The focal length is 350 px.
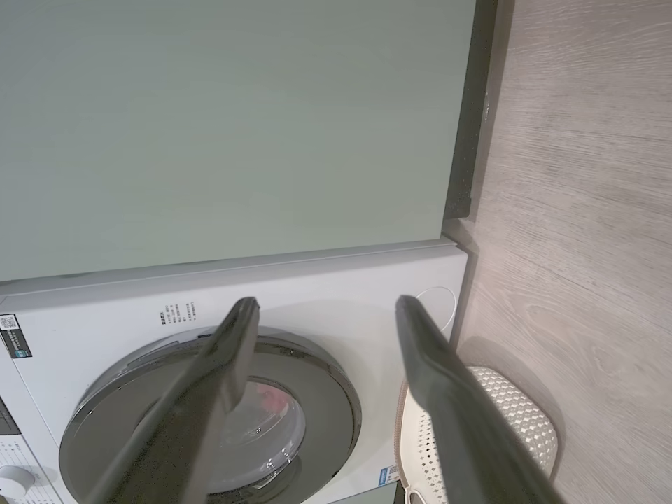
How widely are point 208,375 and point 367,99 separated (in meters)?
0.49

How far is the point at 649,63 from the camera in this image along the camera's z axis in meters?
0.38

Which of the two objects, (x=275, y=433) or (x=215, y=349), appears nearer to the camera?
(x=215, y=349)

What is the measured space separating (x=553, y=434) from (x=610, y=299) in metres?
0.22

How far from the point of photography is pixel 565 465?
0.49 meters

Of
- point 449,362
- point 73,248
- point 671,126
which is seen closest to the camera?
point 449,362

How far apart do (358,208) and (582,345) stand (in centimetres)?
37.1

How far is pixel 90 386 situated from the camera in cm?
47.7

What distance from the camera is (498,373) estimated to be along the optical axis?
622 mm

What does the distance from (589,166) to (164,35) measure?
21.26 inches

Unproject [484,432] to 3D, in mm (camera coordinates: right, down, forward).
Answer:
(28, 34, 63)

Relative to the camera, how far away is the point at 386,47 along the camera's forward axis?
0.48 m

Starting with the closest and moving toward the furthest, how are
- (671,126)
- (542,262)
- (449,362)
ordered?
(449,362), (671,126), (542,262)

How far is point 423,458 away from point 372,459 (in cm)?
12.8

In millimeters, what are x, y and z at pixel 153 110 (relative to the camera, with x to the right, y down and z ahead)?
(-216, -167, 412)

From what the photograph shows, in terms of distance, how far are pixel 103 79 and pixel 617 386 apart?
72.1 centimetres

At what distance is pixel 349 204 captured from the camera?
0.54m

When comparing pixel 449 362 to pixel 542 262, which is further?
pixel 542 262

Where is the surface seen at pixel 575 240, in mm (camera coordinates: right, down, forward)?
(328, -15, 476)

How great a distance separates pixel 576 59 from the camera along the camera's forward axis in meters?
0.46

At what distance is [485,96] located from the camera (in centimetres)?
61.5

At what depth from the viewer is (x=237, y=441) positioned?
0.70 metres

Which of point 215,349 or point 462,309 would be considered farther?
point 462,309
